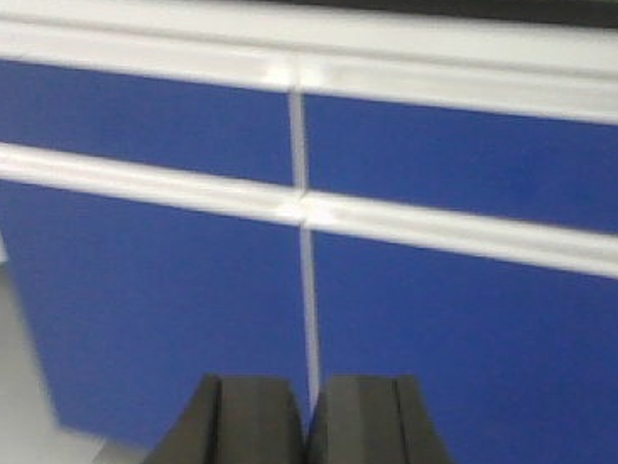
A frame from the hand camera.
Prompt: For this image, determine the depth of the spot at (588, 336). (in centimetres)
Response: 77.8cm

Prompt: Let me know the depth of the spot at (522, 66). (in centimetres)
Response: 63.1cm

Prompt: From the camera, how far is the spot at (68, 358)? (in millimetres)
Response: 1074mm

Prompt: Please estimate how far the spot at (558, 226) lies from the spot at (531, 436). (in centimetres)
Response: 27.2cm

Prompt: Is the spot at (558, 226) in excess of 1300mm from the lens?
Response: No

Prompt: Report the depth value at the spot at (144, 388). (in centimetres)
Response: 105.8cm

